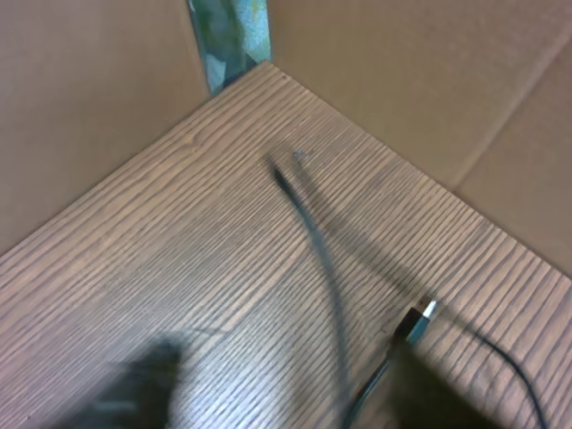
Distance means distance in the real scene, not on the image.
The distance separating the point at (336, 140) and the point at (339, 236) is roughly 9.2 centimetres.
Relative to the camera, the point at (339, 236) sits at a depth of 30.3 centimetres.
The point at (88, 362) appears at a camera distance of 26.9 centimetres.
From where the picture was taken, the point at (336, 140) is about 34.3 centimetres away.
